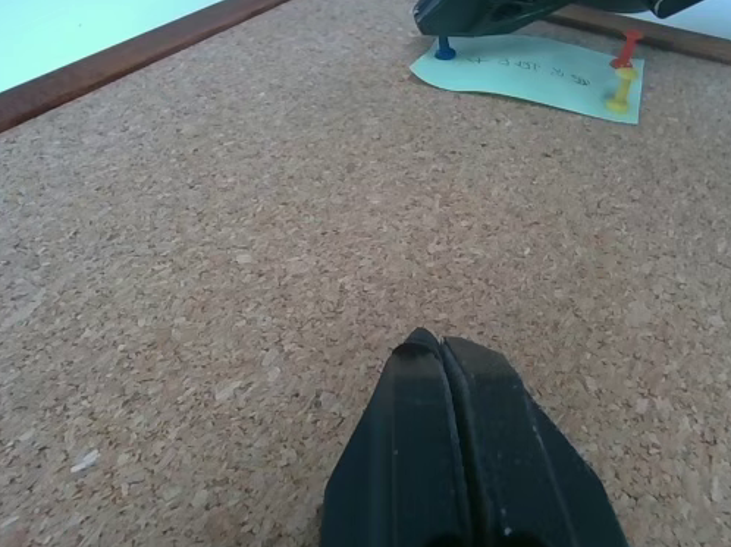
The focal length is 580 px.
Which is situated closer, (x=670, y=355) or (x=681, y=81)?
(x=670, y=355)

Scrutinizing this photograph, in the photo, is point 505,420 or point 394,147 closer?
point 505,420

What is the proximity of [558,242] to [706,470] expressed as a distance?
6.0cm

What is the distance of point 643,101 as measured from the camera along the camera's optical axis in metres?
0.187

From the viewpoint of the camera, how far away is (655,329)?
11.6cm

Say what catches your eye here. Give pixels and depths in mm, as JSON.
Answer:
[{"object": "blue pushpin", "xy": [445, 52], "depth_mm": 207}, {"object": "green note", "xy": [539, 79], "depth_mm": 195}]

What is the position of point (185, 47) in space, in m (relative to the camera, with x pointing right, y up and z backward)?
(-0.066, 0.084, -0.221)

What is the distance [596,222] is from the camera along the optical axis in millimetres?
141

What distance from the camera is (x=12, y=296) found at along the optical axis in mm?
125

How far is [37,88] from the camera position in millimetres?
192

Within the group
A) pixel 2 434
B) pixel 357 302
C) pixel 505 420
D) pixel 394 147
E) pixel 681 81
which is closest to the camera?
pixel 505 420

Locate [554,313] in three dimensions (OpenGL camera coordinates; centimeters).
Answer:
(4.0, -0.8, -11.9)

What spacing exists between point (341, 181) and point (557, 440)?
10.1cm

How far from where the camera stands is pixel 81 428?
0.331 feet

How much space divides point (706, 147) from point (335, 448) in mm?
143

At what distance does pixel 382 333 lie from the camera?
116 mm

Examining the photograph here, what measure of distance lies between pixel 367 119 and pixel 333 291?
74mm

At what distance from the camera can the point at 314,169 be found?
0.521 ft
